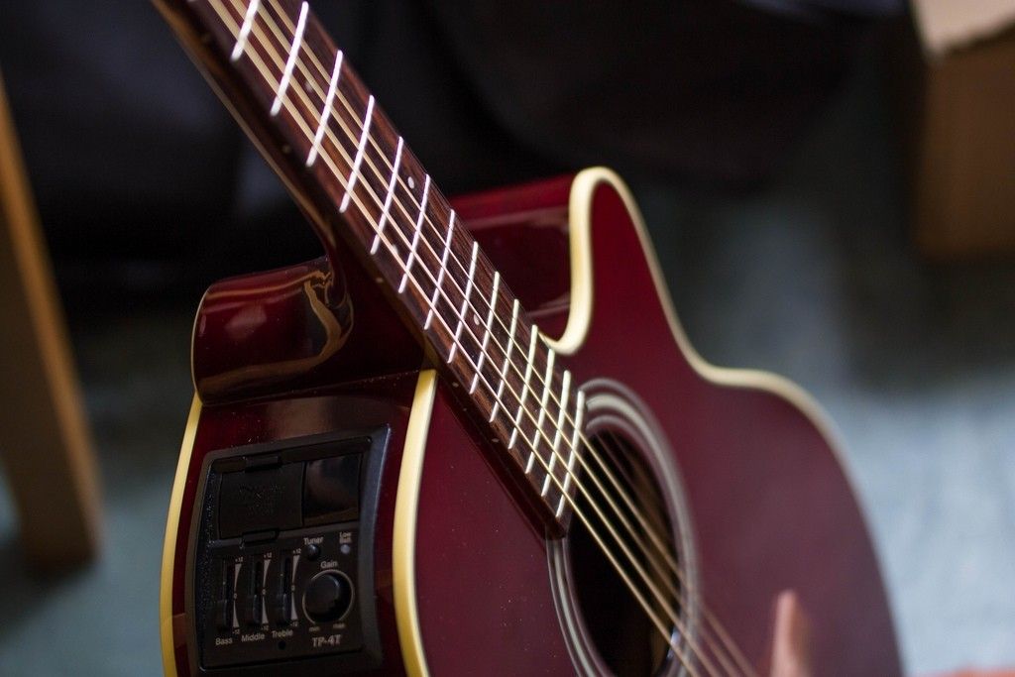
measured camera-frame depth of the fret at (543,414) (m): 0.560
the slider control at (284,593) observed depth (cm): 50.1
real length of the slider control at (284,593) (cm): 2.2
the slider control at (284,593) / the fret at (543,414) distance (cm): 11.4
